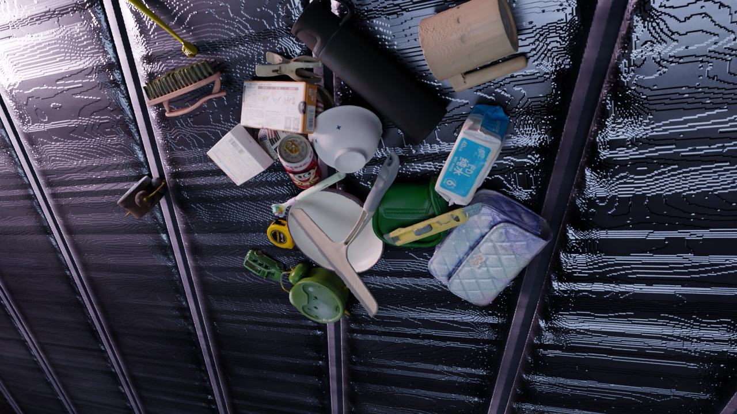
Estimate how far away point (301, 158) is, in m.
0.837
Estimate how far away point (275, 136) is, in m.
0.818
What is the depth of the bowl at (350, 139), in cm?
81.8
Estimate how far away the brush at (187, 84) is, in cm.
89.5
